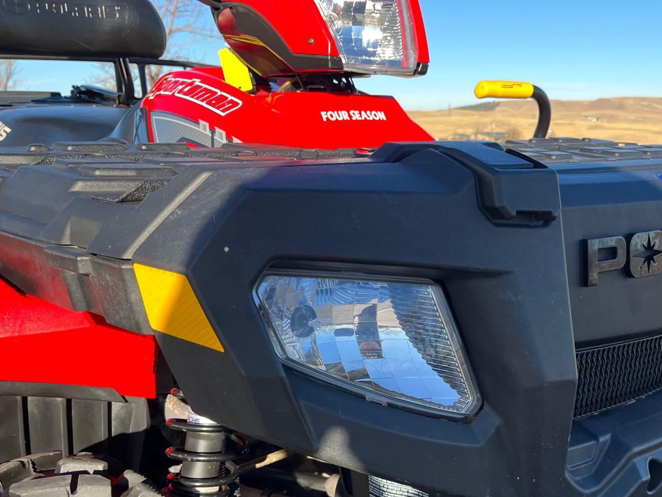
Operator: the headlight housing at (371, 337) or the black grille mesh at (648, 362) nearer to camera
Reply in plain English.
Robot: Of the headlight housing at (371, 337) and the black grille mesh at (648, 362), the one in front from the camera's view is the headlight housing.
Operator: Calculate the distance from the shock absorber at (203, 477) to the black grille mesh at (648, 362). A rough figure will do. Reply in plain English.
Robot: The straight-line distance between the shock absorber at (203, 477) and the black grille mesh at (648, 362) is 52cm.
